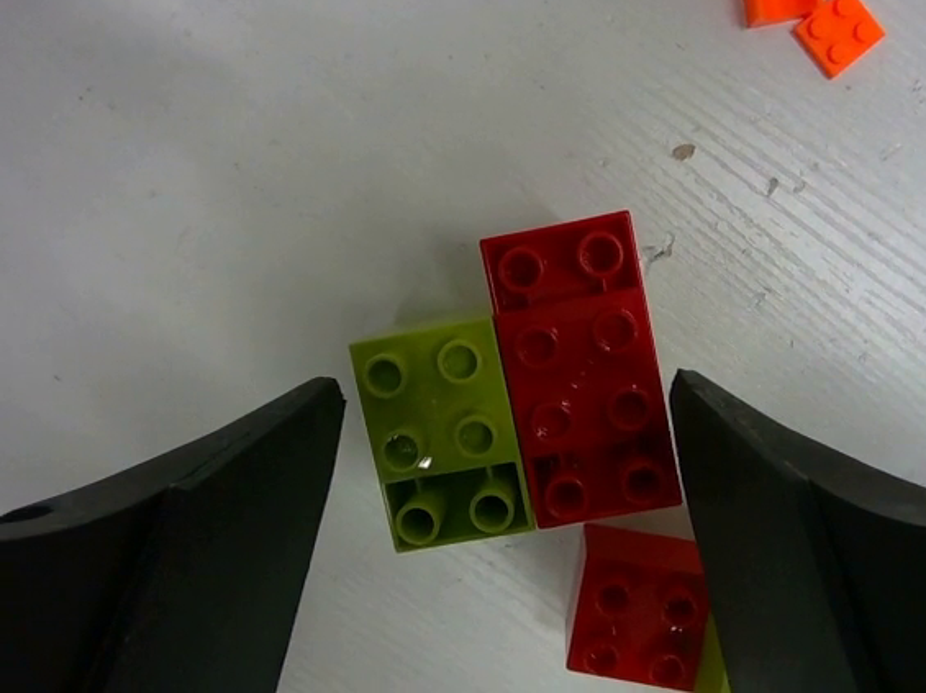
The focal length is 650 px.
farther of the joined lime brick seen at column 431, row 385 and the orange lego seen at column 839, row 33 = orange lego
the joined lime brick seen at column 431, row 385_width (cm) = 3.1
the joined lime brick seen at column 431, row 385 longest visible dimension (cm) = 4.7
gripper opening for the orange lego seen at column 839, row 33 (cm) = 1.7
